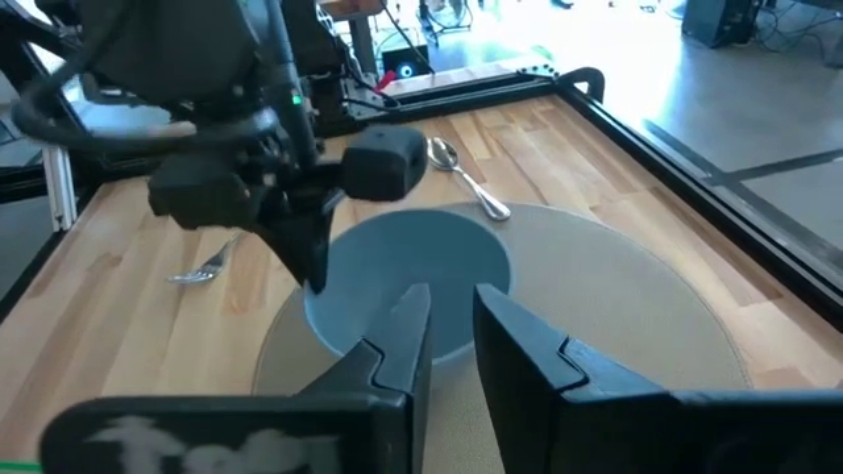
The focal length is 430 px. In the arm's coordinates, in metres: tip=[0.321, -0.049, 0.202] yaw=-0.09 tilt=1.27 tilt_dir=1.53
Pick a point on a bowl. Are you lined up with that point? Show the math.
Bowl: pixel (419, 245)
Going straight down, the gripper lands: below the picture
Offset right in the picture ≈ -0.035 m
Offset up in the picture ≈ 0.207 m
Picture right, in the arm's axes = (cos(yaw), sin(yaw)) = (cos(-0.09), sin(-0.09)) = (0.996, -0.090)
Picture up, in the arm's axes = (-sin(yaw), cos(yaw)) = (0.090, 0.996)
Move = offset right · picture right + offset up · picture up = -0.035 · (0.996, -0.090) + 0.207 · (0.090, 0.996) = (-0.016, 0.209) m
Target = tip + move = (0.321, -0.049) + (-0.016, 0.209) = (0.305, 0.160) m
Distance to move = √((-0.016)² + 0.209²) = 0.210 m
Lined up (within 0.02 m)? 0.210 ≥ 0.02, so no
